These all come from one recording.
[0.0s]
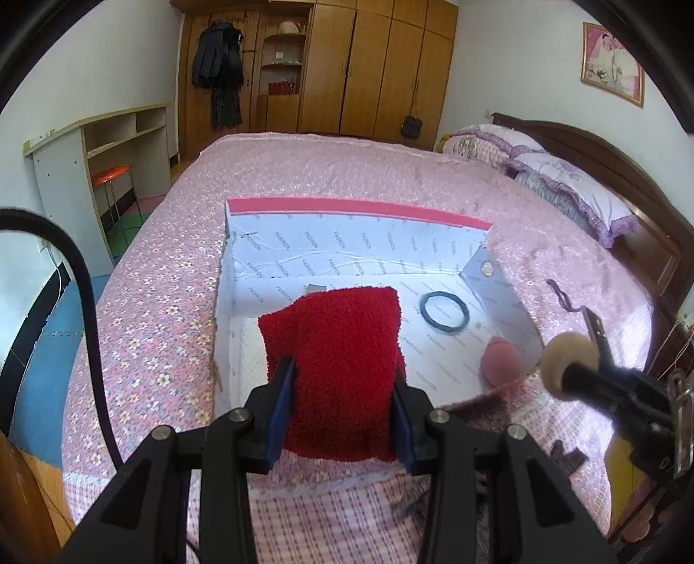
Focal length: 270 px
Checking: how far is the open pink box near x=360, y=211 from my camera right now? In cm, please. ~23.8 centimetres
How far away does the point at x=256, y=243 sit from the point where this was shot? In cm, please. ~24.3 centimetres
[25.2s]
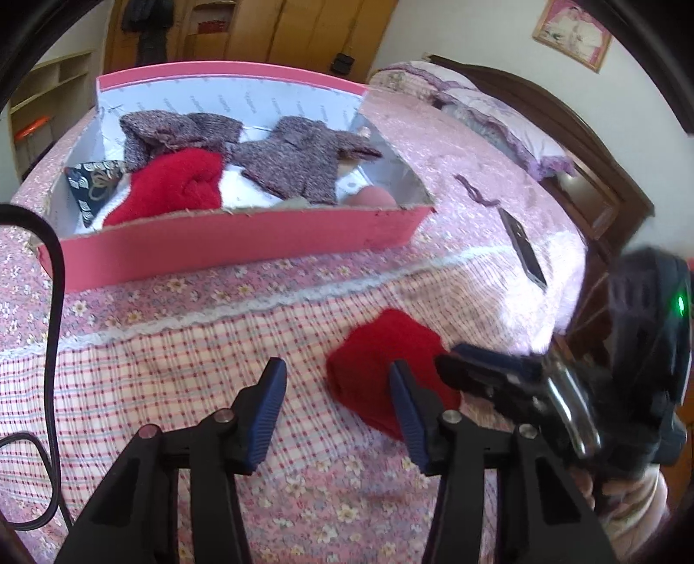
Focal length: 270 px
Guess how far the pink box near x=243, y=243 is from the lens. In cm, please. ~15.2 centimetres
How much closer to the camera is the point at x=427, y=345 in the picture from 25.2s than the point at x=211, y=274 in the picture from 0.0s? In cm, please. 12.1 centimetres
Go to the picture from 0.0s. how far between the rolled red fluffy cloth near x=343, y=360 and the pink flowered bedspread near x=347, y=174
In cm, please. ~65.4 centimetres
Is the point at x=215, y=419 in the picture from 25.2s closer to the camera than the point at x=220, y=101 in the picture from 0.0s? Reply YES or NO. YES
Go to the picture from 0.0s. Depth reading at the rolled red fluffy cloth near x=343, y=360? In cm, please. ~10.0 centimetres
